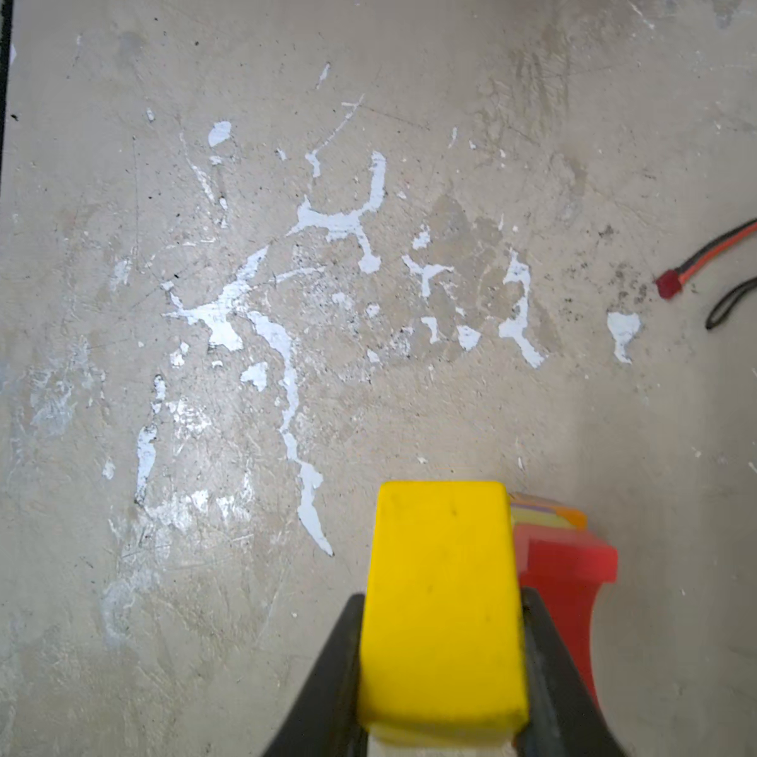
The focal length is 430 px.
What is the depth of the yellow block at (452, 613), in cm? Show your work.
True span ≈ 3.0 cm
Edges: (364, 613), (521, 613)
Apparent span = 521 - 364 = 157 px
Depth = focal length × true span / apparent span = 430 × 3.0 / 157 = 8.2 cm
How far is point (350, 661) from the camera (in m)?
0.074
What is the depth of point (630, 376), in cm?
26.6
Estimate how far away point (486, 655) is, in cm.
7.6
